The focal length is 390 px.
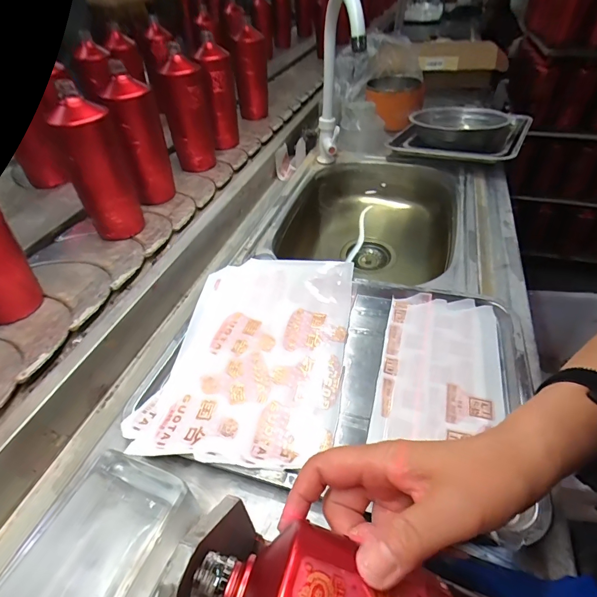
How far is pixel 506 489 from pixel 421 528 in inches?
1.99

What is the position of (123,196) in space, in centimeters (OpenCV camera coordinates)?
(-26.7, -15.6, 59.0)

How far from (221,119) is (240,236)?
293 millimetres

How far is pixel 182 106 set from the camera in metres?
0.708

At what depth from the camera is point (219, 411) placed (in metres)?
0.397

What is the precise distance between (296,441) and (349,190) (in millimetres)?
668

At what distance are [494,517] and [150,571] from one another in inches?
9.25

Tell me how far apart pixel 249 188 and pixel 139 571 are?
62.5 centimetres

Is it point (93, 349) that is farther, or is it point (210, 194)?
point (210, 194)

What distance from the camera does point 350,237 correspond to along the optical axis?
765 millimetres

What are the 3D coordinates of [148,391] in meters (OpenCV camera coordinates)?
(-0.160, 0.099, 0.411)

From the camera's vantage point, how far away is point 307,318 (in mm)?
496

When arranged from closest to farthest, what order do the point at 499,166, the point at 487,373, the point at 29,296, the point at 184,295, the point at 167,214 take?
the point at 487,373 → the point at 29,296 → the point at 184,295 → the point at 167,214 → the point at 499,166

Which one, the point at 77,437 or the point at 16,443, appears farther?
the point at 77,437

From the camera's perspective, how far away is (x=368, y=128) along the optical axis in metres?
0.861

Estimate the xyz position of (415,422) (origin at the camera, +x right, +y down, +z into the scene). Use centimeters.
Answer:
(11.4, 12.1, 37.7)

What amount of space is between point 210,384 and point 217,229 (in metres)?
0.312

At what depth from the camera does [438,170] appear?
825 mm

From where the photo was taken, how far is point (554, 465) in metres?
0.216

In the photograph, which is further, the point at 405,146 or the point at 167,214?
the point at 405,146

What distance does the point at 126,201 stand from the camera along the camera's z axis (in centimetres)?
59.6

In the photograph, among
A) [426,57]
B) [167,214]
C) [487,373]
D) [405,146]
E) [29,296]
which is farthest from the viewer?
[426,57]

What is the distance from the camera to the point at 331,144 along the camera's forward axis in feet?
2.632
